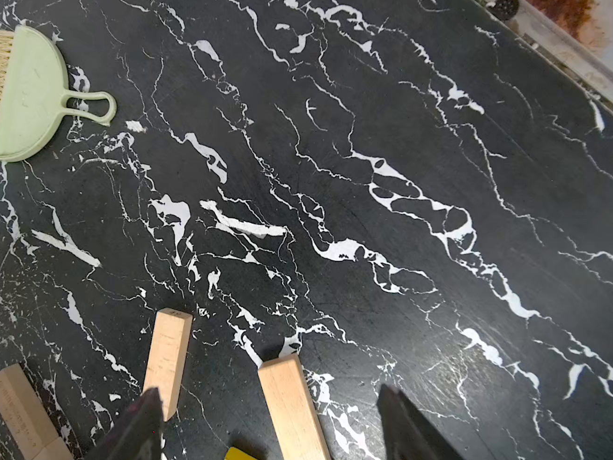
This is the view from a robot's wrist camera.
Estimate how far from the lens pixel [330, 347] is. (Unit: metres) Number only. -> 0.235
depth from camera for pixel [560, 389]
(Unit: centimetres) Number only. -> 21.8
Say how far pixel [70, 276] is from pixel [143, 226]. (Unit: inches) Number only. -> 3.3
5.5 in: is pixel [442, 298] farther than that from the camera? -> yes
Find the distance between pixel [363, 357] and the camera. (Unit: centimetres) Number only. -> 23.2
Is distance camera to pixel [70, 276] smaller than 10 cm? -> no
